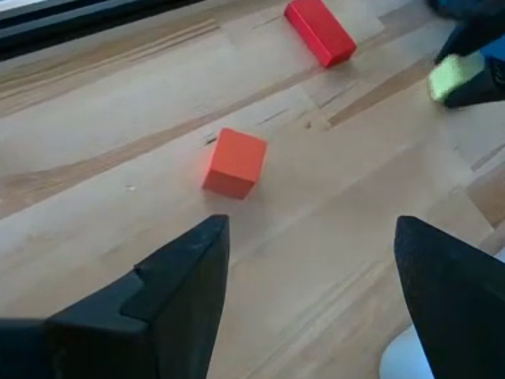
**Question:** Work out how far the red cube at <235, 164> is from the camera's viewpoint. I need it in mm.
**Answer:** 255

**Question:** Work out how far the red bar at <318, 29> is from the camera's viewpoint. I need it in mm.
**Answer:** 347

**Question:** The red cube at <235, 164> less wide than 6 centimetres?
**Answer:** Yes

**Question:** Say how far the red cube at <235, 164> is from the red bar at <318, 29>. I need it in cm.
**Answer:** 15.4

